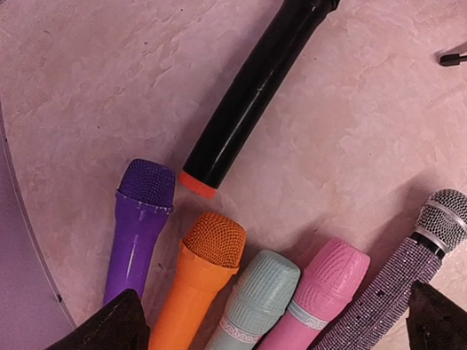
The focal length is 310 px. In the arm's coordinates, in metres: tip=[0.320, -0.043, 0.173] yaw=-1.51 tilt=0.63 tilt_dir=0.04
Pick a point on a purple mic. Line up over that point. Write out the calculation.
Purple mic: at (144, 195)
Where the gripper would land: (272, 251)
Offset right in the picture ≈ -0.095 m
Offset up in the picture ≈ 0.042 m
Picture right, in the arm's axes = (cos(yaw), sin(yaw)) = (cos(-1.51), sin(-1.51)) = (0.061, -0.998)
Picture up, in the arm's axes = (-sin(yaw), cos(yaw)) = (0.998, 0.061)
Move = offset right × picture right + offset up × picture up = -0.095 × (0.061, -0.998) + 0.042 × (0.998, 0.061) = (0.036, 0.097) m
New position = tip + move = (0.320, -0.043) + (0.036, 0.097) = (0.356, 0.054) m
Length of the move = √(0.036² + 0.097²) = 0.103 m
Lined up to begin with (within 0.02 m)? 0.103 ≥ 0.02, so no
